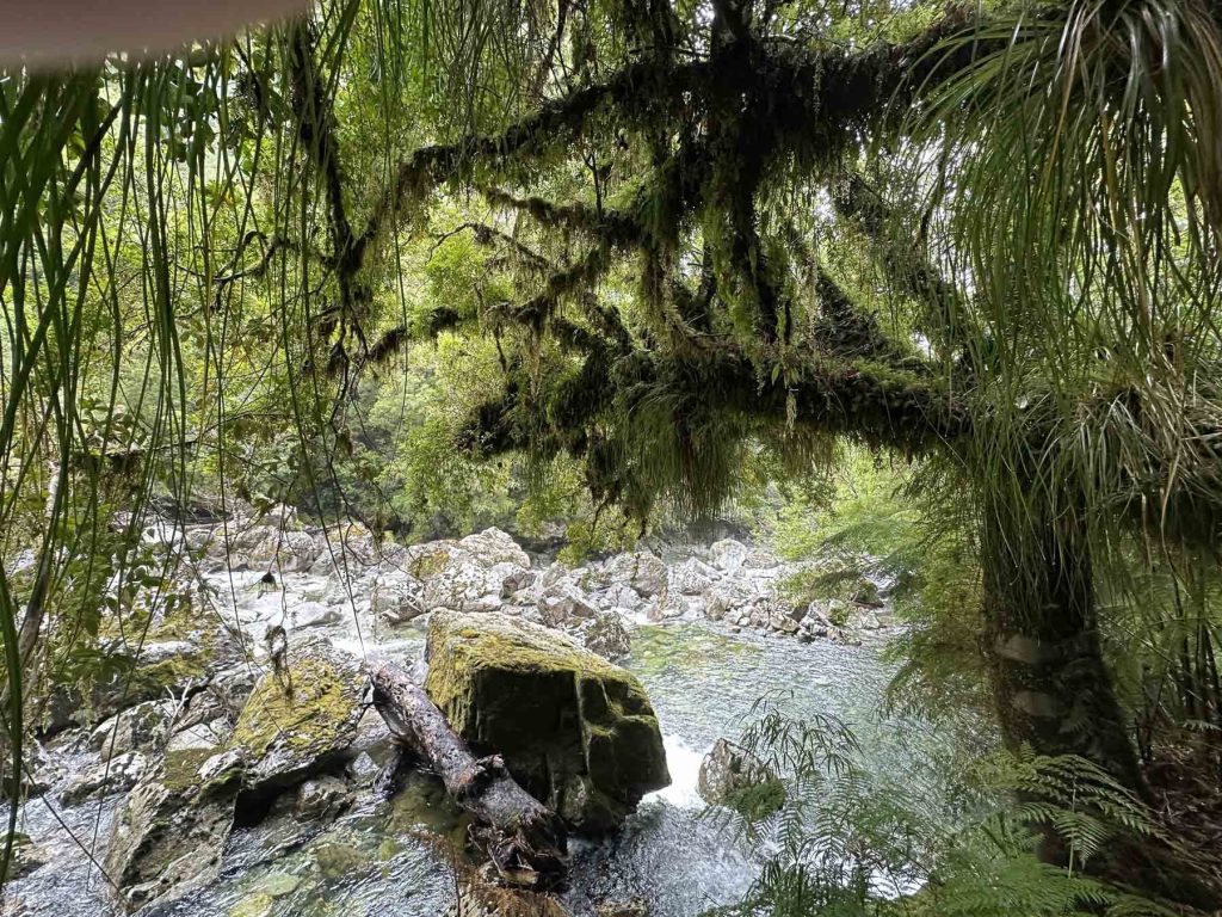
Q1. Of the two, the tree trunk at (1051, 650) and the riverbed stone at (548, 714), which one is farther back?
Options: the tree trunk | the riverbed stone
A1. the riverbed stone

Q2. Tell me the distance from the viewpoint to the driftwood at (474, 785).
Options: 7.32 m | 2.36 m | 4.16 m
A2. 4.16 m

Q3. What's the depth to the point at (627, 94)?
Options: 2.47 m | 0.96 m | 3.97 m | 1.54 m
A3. 2.47 m

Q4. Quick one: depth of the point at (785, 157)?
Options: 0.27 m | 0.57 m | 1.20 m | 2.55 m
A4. 2.55 m

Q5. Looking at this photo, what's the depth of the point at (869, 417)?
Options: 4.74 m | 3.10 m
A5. 3.10 m

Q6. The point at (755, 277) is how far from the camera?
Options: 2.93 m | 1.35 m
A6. 2.93 m

